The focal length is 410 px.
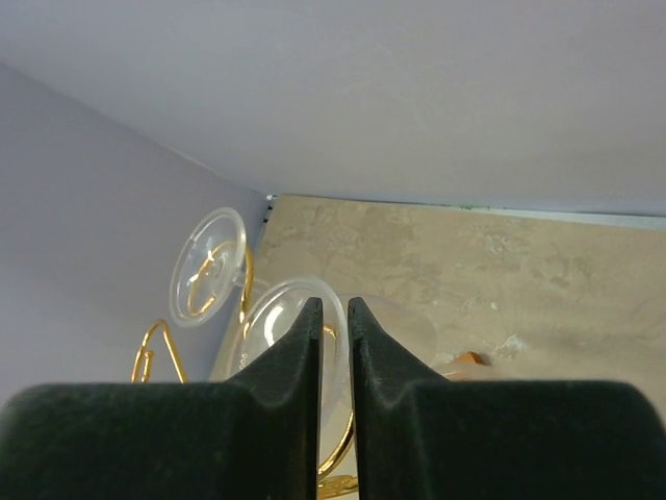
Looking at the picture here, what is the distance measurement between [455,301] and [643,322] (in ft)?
0.62

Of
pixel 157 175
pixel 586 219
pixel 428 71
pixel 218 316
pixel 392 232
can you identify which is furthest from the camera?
pixel 218 316

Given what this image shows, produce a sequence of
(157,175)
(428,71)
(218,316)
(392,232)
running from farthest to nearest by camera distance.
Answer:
(218,316), (157,175), (392,232), (428,71)

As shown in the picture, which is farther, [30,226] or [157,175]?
[157,175]

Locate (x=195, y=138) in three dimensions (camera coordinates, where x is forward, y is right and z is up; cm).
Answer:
(65.6, -23.4, 19.0)

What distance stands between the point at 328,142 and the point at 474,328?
282mm

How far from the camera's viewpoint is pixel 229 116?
52.5cm

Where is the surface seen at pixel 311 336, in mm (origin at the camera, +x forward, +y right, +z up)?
(103, -7, -20)

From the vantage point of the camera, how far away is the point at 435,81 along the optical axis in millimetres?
318

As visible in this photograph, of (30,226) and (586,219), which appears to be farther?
(30,226)

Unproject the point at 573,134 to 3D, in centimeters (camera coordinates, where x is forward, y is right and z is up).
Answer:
(32.3, 18.7, 9.6)

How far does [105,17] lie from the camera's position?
382mm

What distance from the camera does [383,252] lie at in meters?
0.60

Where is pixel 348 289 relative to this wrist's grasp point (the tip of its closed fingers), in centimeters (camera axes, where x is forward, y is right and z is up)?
(48.0, 1.4, -3.6)

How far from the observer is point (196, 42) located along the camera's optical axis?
37.5 cm

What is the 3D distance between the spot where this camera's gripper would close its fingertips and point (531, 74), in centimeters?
22.9

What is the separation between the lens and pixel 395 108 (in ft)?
1.24

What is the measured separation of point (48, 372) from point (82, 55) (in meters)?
0.52

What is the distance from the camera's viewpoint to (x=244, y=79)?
417mm

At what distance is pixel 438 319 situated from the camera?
50.5cm

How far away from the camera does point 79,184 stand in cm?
68.3

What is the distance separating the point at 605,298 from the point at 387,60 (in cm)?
29.9

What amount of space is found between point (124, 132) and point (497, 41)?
2.204ft

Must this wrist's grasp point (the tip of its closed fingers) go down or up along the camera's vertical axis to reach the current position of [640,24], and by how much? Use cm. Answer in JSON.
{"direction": "up", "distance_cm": 13.7}

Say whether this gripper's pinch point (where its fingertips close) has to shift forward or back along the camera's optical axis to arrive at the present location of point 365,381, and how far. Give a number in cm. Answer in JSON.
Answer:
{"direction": "back", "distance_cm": 7.0}

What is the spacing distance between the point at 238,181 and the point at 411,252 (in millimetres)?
450

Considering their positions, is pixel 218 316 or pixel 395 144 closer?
pixel 395 144
